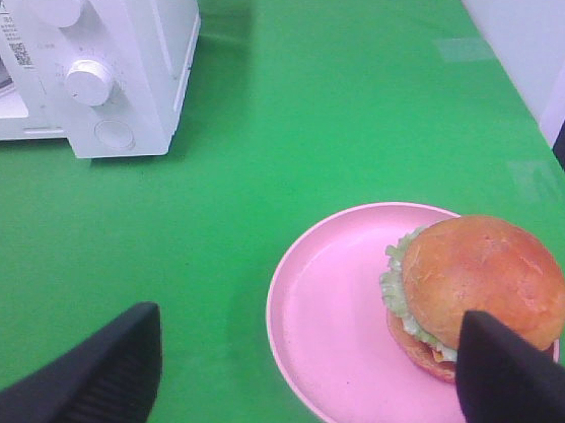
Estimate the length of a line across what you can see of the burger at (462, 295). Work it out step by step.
True size ≈ 12.1 cm
Endpoints: (387, 322), (556, 262)
Size in pixels = √((556 - 387)² + (322 - 262)²) = 179 px
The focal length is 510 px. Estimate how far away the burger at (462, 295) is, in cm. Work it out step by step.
Depth = focal length · true size / size in pixels = 510 · 12.1 / 179 = 34.5 cm
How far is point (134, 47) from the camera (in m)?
0.429
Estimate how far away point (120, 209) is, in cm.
48.7
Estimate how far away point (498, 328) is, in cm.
10.9
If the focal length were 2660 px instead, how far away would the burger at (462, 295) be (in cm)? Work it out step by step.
Depth = focal length · true size / size in pixels = 2660 · 12.1 / 179 = 179.8 cm
